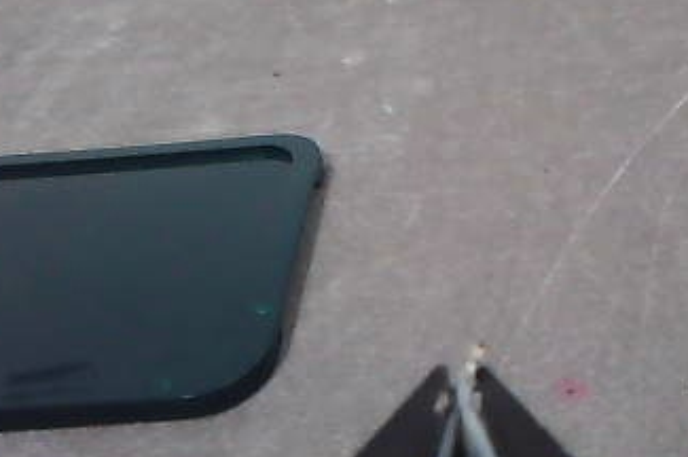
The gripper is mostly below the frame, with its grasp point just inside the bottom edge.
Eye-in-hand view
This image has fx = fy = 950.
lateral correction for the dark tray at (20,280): Left
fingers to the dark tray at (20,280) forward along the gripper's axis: 219 millimetres
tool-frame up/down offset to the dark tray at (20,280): Down by 83 millimetres
